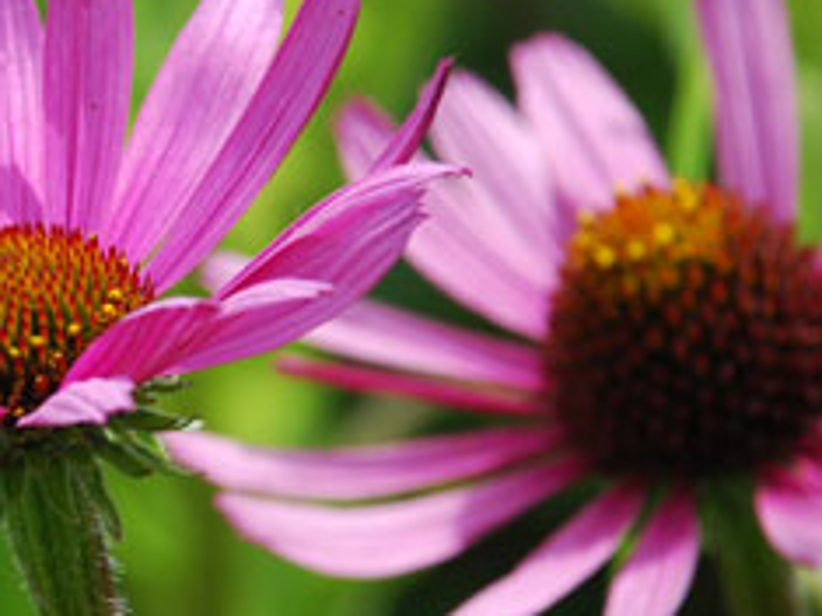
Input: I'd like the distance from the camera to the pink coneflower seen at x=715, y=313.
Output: 29.3 cm
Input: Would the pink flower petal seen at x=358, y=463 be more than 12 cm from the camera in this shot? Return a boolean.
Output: true
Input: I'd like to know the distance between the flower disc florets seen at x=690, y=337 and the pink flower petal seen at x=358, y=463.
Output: 3.2 cm
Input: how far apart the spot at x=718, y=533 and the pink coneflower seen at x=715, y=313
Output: 2.3 cm
